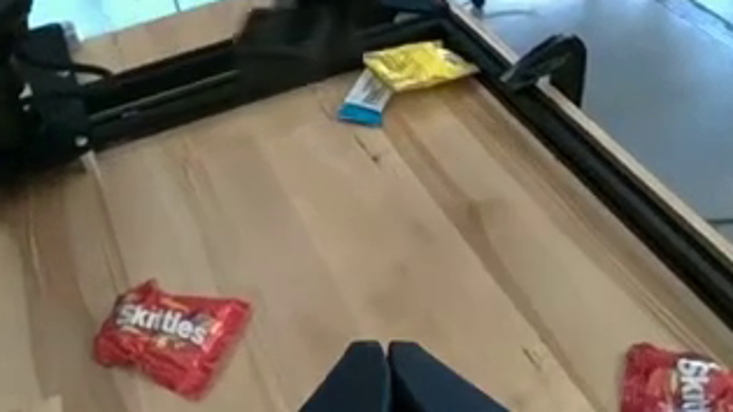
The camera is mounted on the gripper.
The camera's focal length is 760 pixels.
greater camera distance (the spot at column 492, row 1, the spot at column 324, row 203): the spot at column 492, row 1
depth at the table near column 366, row 280: 47.4 cm
depth to the spot at column 10, row 219: 54.0 cm
farther one between the spot at column 131, row 301 and the spot at column 503, row 24: the spot at column 503, row 24
the table near column 366, row 280 to the spot at column 10, row 219 straight line: 27.2 cm
d(the spot at column 19, row 306, the spot at column 492, row 1): 217.3 cm
the spot at column 664, row 101/the spot at column 19, row 306 closer to camera: the spot at column 19, row 306
real distance the spot at column 324, row 203 to the spot at column 664, row 101: 167.5 cm
